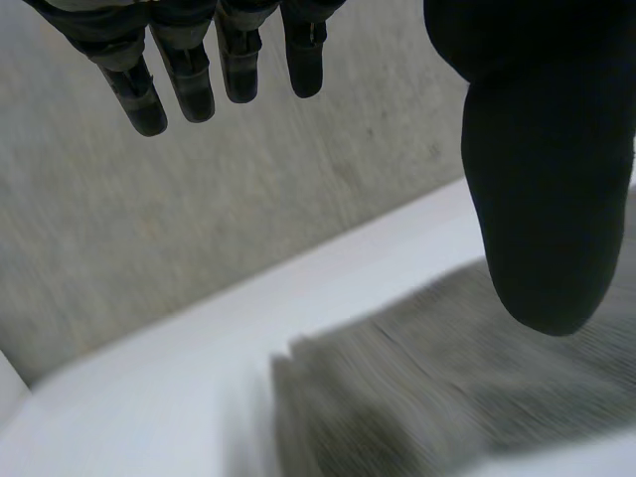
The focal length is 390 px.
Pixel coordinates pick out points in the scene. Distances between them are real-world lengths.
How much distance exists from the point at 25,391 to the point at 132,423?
322mm

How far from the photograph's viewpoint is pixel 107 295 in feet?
1.987

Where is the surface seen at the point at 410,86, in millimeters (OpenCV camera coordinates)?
(165, -279, 699)

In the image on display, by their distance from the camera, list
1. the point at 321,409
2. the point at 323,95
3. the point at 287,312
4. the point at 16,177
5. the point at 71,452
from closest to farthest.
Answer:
the point at 321,409 → the point at 71,452 → the point at 287,312 → the point at 16,177 → the point at 323,95

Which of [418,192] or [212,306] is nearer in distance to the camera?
[212,306]

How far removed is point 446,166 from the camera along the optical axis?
2.456ft

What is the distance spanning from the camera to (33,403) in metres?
0.526

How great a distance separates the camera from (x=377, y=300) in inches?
16.11

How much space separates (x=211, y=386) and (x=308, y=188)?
1.268ft

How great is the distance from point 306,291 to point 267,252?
0.593 ft

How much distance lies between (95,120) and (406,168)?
515 mm

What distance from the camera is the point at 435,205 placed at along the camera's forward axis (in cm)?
65.6

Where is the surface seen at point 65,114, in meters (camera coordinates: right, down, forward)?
(-0.360, -0.180, 0.548)

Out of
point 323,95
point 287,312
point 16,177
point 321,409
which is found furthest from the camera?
point 323,95

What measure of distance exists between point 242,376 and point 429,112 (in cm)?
57.6

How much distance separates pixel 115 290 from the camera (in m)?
0.608

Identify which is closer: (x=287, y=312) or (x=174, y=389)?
(x=174, y=389)

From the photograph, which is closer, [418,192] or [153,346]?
[153,346]

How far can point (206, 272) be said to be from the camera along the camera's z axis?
25.42 inches

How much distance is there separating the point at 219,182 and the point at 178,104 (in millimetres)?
130

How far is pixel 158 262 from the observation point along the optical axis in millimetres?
620

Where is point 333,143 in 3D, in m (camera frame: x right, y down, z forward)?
(0.025, -0.170, 0.674)

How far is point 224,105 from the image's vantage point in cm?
61.0
